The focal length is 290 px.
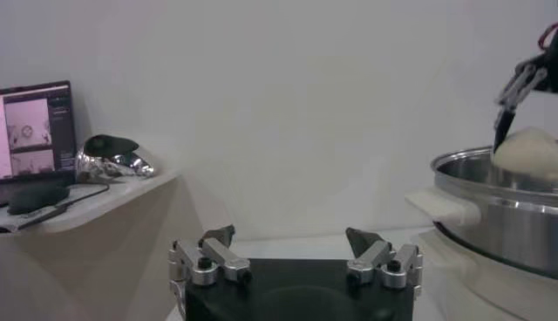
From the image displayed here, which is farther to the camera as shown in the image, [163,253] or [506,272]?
[163,253]

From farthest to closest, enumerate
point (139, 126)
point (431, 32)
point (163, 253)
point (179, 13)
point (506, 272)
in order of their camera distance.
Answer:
1. point (163, 253)
2. point (139, 126)
3. point (179, 13)
4. point (431, 32)
5. point (506, 272)

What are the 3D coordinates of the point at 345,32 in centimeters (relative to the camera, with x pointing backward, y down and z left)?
(-64.9, -29.3, -14.9)

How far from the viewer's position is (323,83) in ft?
2.20

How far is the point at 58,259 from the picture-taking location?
848 mm

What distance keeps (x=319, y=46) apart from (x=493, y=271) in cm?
54.5

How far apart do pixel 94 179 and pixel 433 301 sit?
0.74 m

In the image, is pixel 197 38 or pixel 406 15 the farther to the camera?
pixel 197 38

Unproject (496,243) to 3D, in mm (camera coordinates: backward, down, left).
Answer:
(-276, 80, -210)

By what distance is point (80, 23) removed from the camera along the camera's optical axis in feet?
2.38

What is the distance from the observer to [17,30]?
750 mm

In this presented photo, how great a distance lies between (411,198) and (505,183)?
149 mm

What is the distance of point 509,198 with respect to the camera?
10.19 inches

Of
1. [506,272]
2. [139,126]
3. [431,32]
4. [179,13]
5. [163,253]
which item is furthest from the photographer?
[163,253]

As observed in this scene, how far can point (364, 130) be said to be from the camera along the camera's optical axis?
0.67m

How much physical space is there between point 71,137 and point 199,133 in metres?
0.33

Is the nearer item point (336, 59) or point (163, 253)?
point (336, 59)

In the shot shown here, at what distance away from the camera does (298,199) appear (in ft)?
2.36

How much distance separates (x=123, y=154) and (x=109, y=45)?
292mm

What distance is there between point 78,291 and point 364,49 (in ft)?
3.45

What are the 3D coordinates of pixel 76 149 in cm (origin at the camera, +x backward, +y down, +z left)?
(-73.8, -3.1, 53.0)

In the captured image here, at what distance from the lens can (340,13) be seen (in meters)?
0.65

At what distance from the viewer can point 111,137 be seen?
2.272 feet
